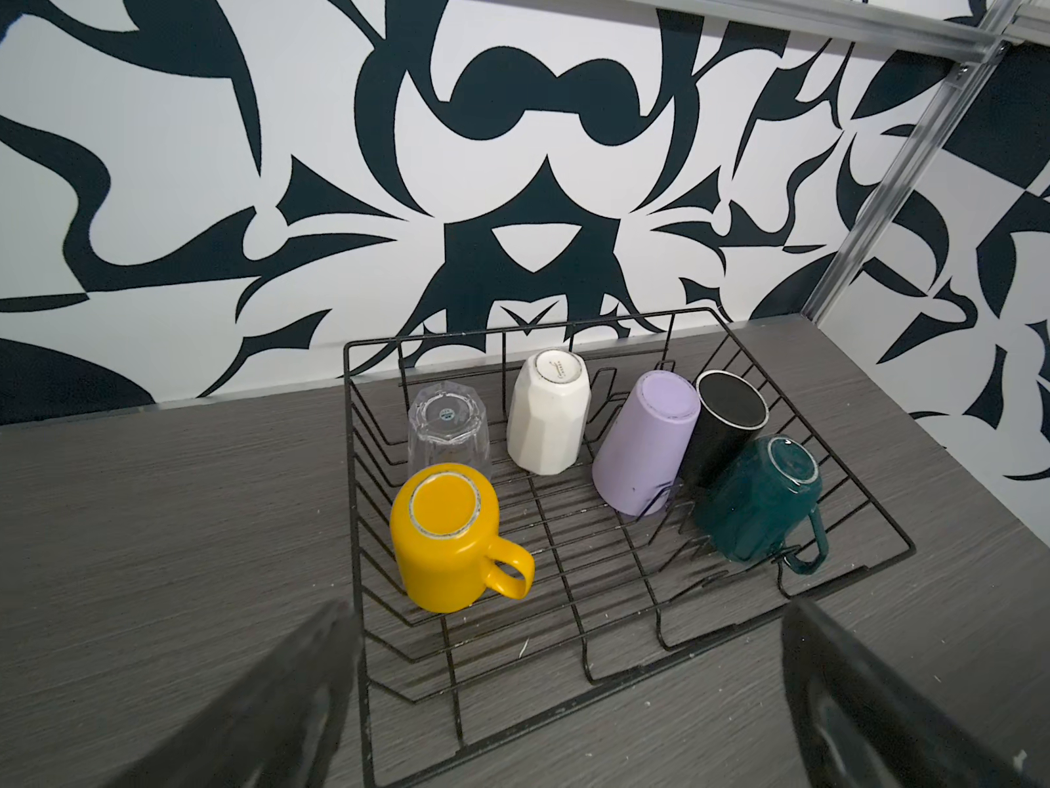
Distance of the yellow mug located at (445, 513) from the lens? around 12 in
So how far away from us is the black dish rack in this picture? around 17 in
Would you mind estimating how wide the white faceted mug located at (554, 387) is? around 3 in
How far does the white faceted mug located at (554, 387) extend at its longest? around 5 in
